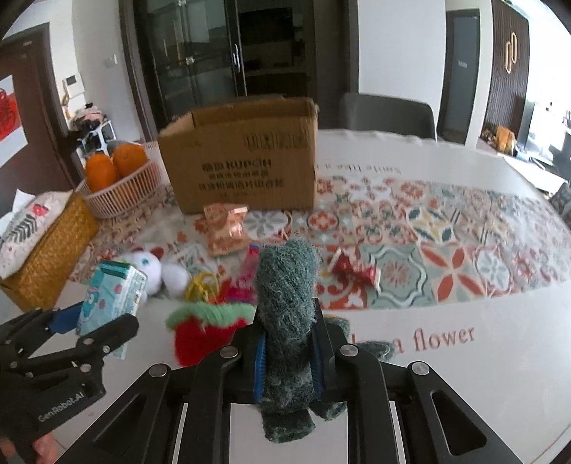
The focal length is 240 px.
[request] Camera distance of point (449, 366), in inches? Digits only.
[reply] 6.8
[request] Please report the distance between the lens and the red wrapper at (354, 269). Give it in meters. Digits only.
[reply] 0.259
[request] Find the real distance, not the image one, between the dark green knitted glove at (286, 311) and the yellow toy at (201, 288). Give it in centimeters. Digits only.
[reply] 19.1
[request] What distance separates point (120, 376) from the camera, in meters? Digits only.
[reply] 0.182
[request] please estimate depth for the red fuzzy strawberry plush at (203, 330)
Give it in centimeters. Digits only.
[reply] 17.0
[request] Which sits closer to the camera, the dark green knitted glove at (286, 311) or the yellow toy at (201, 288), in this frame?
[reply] dark green knitted glove
